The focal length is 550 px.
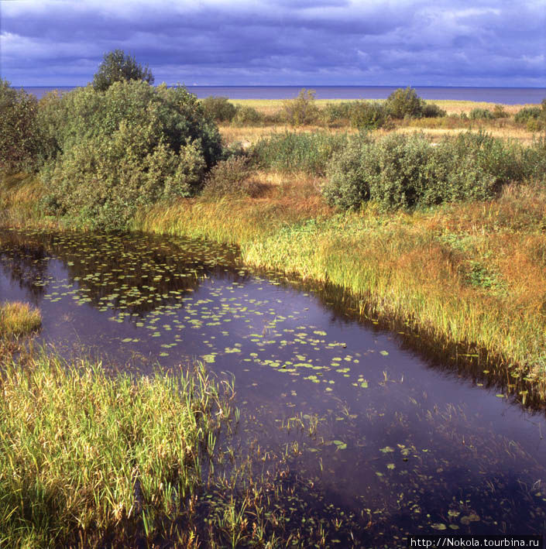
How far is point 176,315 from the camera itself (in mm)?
10680

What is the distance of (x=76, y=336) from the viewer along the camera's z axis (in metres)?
9.48

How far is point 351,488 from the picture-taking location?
18.7ft

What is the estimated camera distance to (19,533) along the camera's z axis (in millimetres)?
4777

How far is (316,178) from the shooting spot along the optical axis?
19.5 m

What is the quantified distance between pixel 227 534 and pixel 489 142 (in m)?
17.3

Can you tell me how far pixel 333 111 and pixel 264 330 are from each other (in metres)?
40.9

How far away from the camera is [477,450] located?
638 cm

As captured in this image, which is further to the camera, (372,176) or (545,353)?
(372,176)

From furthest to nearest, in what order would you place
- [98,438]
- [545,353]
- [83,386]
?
[545,353], [83,386], [98,438]

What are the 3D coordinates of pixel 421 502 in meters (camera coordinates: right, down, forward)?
(1.49, 2.28, 5.50)

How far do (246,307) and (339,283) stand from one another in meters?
2.52

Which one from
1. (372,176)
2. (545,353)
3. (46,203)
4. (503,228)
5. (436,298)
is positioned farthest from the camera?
(46,203)

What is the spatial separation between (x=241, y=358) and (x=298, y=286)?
428 centimetres

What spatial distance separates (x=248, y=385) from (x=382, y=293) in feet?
15.2

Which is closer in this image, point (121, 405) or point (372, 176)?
point (121, 405)

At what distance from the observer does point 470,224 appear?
13852 mm

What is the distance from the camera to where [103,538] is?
5.02 m

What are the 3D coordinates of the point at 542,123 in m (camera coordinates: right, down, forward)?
(20.19, -11.31, 41.19)

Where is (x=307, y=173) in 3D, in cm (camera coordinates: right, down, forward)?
(133, -396, 2148)

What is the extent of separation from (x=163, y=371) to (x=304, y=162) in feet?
49.7

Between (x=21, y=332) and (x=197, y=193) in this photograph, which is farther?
(x=197, y=193)

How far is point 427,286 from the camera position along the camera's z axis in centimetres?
1073
